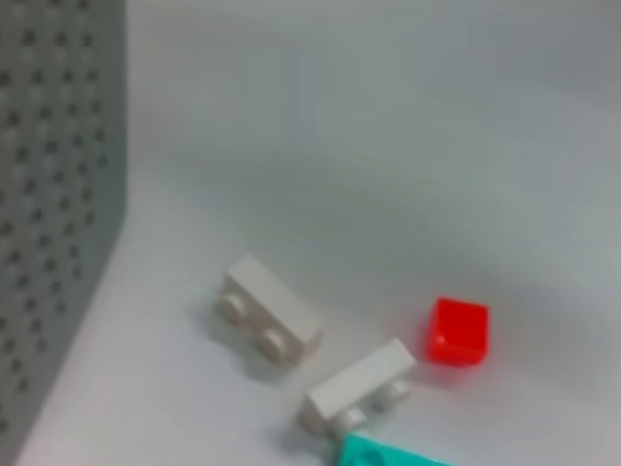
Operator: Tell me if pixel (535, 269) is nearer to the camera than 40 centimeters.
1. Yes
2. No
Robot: 1
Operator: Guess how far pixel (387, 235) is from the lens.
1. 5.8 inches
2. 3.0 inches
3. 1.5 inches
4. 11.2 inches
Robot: 4
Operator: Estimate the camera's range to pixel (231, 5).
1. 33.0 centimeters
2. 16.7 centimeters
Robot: 1
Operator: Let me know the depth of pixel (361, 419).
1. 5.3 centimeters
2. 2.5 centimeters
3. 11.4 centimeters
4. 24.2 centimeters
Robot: 4
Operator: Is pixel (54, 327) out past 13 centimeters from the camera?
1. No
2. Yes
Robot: 2
